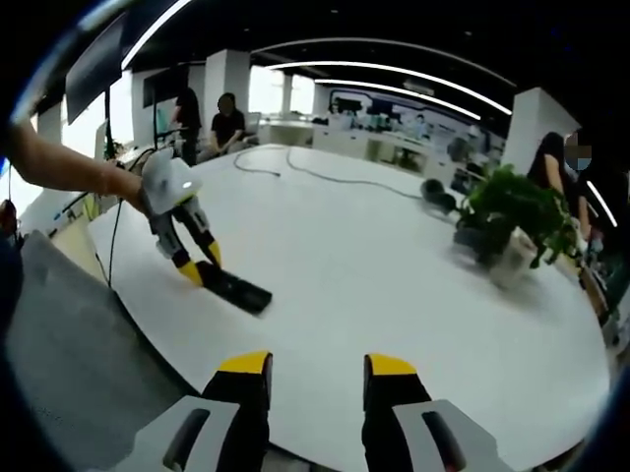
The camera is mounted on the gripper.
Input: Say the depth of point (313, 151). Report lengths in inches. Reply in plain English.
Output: Point (313, 151) sits 43.1 in from the camera.
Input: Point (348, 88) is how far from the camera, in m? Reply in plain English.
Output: Point (348, 88) appears at a camera distance of 4.519 m.
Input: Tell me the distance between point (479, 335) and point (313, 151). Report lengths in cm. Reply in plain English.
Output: Between point (479, 335) and point (313, 151), the distance is 115.1 cm.
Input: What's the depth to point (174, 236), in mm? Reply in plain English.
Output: Looking through the camera, point (174, 236) is about 247 mm away.
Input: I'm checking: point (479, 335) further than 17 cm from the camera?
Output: Yes.
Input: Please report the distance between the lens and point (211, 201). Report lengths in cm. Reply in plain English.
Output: The distance from the camera to point (211, 201) is 52.3 cm.
